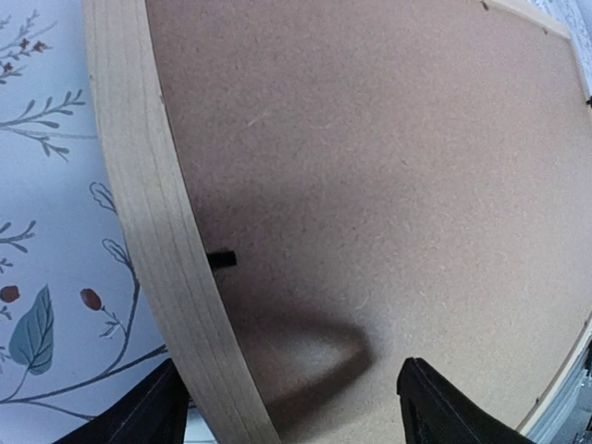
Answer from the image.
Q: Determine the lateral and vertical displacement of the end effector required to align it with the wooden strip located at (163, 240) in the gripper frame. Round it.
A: Left by 0.03 m, then up by 0.05 m
